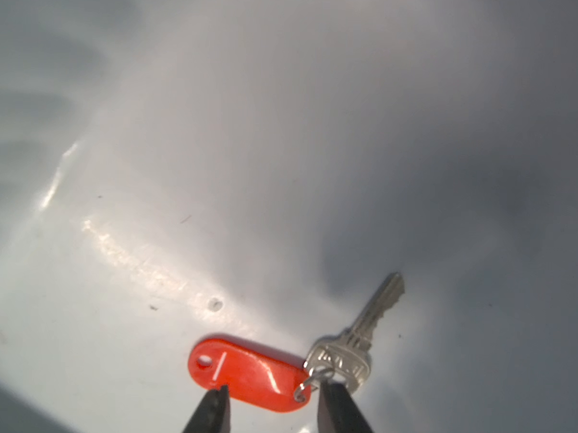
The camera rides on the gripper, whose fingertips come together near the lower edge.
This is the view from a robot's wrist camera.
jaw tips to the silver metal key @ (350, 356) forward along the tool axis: 2.8 centimetres
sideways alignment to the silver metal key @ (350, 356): right: 2.6 centimetres
